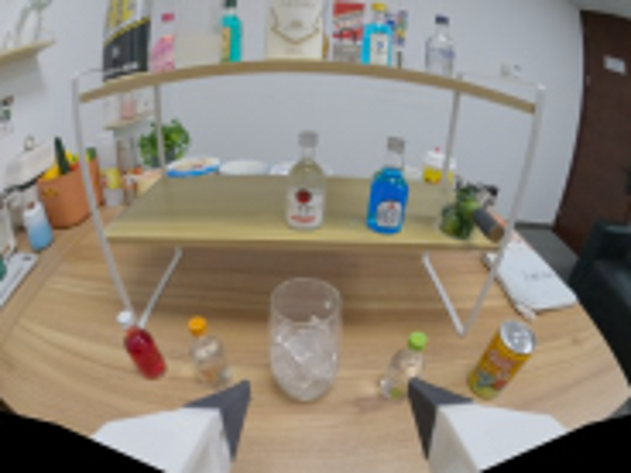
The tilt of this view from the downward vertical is 60 deg.
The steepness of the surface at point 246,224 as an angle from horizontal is 1 deg.
